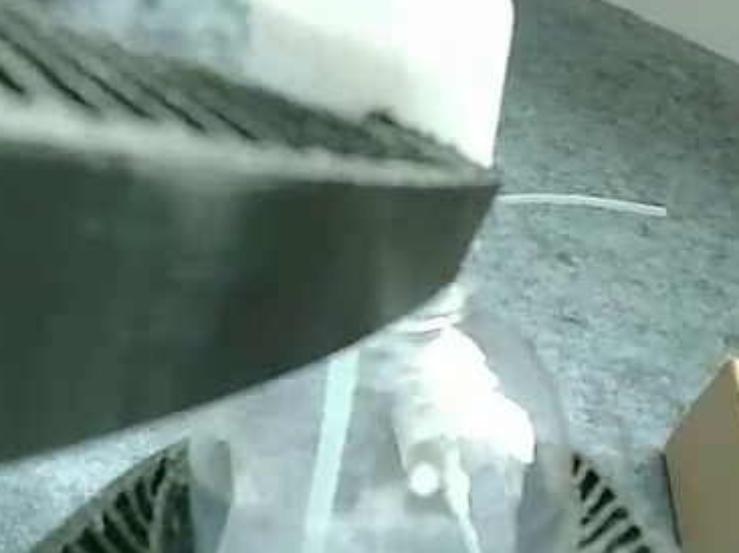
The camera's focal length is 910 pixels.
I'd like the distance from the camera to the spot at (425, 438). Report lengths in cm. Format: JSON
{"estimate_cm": 9.6}
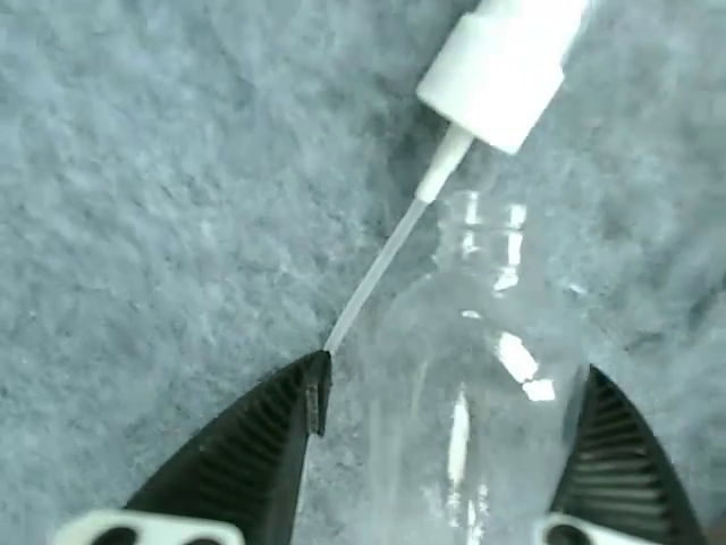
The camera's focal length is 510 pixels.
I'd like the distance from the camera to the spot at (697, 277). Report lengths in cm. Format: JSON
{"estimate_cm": 12.2}
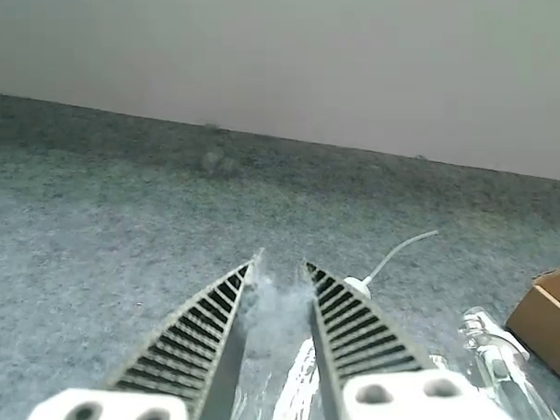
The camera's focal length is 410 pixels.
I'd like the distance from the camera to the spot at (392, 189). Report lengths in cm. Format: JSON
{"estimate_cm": 42.6}
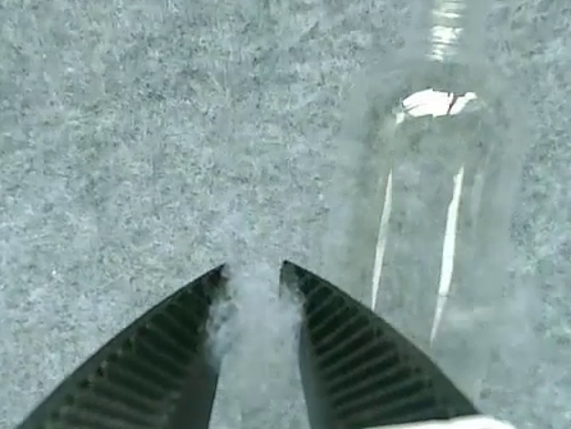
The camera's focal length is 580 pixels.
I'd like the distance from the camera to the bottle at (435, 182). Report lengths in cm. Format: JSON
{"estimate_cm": 15.9}
